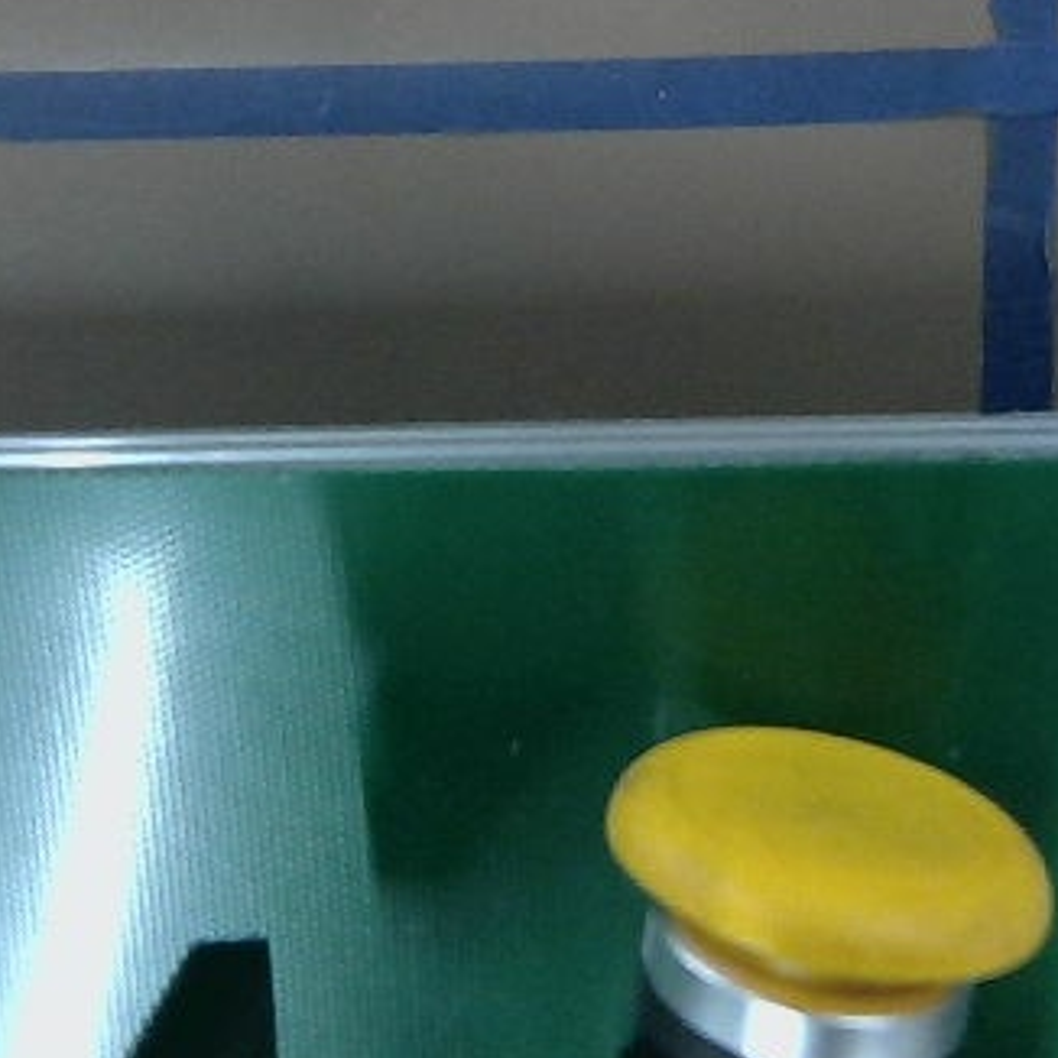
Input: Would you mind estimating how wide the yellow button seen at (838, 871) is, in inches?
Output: Looks like 1 in.
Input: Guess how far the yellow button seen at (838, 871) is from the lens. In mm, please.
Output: 138 mm from the camera.
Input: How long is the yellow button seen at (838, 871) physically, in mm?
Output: I'd put the yellow button seen at (838, 871) at 42 mm.
